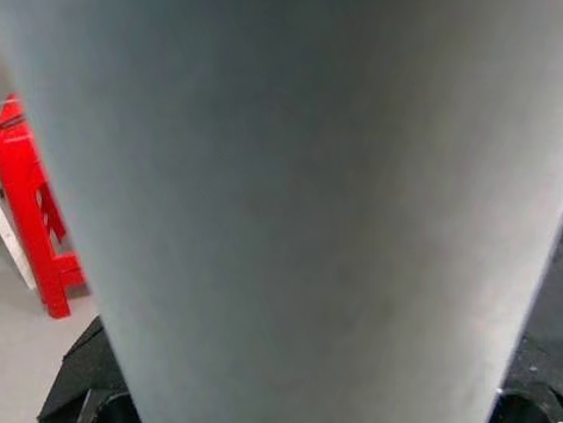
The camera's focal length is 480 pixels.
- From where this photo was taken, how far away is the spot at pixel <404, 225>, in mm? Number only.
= 41
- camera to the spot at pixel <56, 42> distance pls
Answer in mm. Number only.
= 36
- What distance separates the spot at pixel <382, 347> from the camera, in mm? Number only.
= 49
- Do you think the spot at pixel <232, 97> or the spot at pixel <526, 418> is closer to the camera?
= spot at pixel <232, 97>
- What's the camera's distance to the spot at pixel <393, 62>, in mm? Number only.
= 34
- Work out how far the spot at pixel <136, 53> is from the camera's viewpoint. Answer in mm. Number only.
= 33
